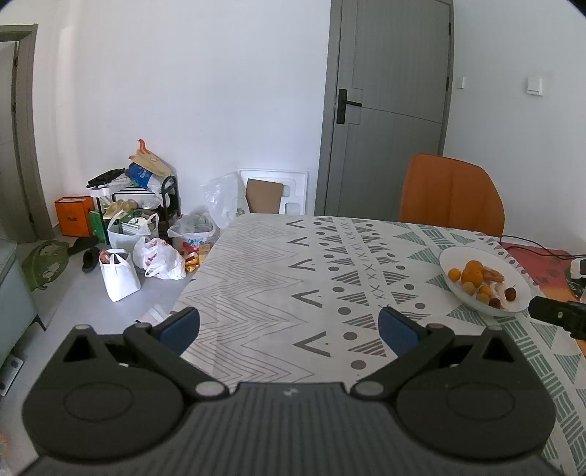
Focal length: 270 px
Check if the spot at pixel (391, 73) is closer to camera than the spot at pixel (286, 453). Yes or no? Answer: No.
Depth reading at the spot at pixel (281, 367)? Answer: The spot at pixel (281, 367) sits about 0.29m away.
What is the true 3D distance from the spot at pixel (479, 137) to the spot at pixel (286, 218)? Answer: My estimate is 1.39m.
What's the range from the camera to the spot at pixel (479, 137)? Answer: That's 1.24m.
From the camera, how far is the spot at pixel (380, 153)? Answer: Around 1.73m.
